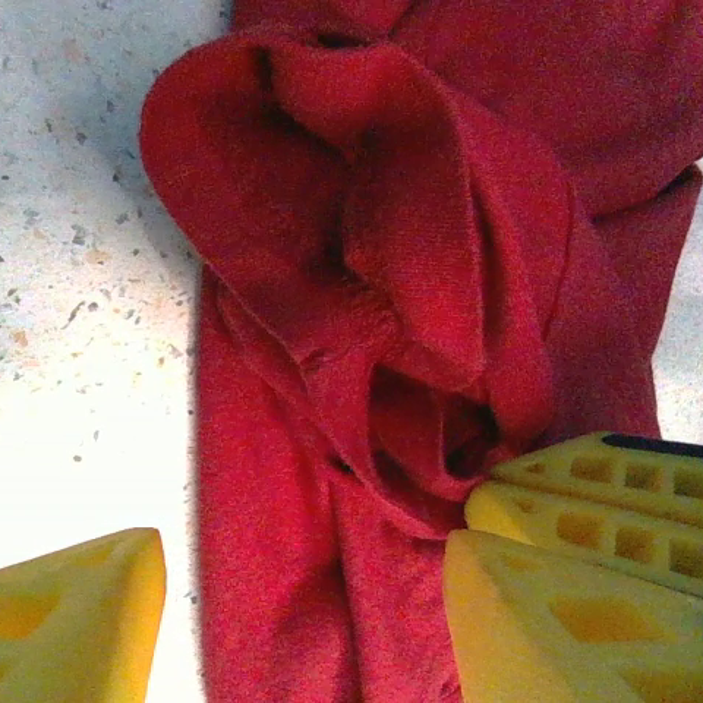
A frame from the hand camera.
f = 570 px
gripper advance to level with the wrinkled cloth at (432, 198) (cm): 4
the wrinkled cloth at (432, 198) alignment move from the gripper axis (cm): right by 2 / up by 5
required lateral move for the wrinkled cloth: right
